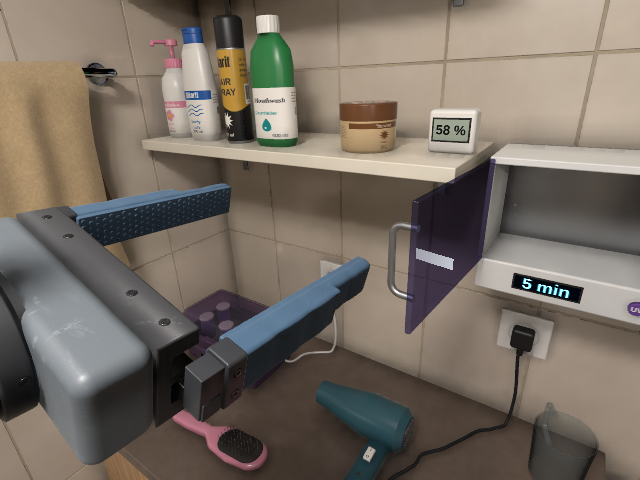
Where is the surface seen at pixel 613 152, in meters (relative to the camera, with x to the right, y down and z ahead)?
(0.392, -0.117, 0.508)

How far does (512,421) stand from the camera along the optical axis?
76.0cm

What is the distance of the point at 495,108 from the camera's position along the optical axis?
1.988 feet

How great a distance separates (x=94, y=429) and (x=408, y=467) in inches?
26.61

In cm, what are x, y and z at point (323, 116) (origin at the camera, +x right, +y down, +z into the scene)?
(0.7, -25.7, 78.9)

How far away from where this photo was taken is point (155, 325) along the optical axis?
0.498ft

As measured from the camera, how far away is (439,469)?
0.67m

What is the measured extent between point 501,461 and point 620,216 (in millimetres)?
465

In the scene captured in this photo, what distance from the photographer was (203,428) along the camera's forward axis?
29.54 inches

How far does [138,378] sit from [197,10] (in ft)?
3.18

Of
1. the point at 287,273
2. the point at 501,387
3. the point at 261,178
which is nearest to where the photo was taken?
the point at 501,387

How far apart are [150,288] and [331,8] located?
0.70m

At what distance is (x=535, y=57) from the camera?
21.87 inches

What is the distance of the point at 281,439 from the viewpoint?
2.433ft

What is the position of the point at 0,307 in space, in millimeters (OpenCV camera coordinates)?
(-116, 25, 138)

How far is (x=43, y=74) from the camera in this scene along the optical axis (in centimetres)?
59.0

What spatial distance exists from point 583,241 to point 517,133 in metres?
0.20

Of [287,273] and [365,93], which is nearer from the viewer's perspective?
[365,93]

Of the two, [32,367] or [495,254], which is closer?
[32,367]

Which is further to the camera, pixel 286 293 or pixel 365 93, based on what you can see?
pixel 286 293

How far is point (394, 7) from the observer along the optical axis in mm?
640

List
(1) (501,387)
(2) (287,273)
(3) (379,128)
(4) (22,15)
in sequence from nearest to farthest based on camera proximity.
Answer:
1. (3) (379,128)
2. (4) (22,15)
3. (1) (501,387)
4. (2) (287,273)

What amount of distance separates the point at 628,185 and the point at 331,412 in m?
0.66
